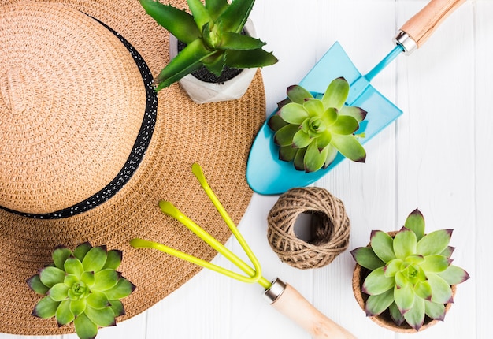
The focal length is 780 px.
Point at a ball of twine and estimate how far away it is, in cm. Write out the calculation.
Pixel: (320, 228)
Opposite edges: (267, 221), (348, 233)
Apparent size = √((348 − 267)² + (233 − 221)²) = 82 px
Physical size ≈ 7.5 cm
Distance from the camera = focal length × physical size / apparent size = 780 × 7.5 / 82 = 71.3 cm
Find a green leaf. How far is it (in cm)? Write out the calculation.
Pixel: (183, 63)
Opposite edges: (156, 87), (205, 46)
Apparent size = √((205 − 156)² + (87 − 46)²) = 64 px
Physical size ≈ 5.1 cm
Distance from the camera = focal length × physical size / apparent size = 780 × 5.1 / 64 = 62.2 cm
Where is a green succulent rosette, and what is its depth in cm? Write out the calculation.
Pixel: (409, 272)
Opposite edges: (408, 322), (416, 209)
Apparent size = √((416 − 408)² + (322 − 209)²) = 113 px
Physical size ≈ 9.7 cm
Distance from the camera = focal length × physical size / apparent size = 780 × 9.7 / 113 = 67.0 cm
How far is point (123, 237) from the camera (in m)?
0.723
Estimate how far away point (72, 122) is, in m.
0.625
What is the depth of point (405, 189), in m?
0.790
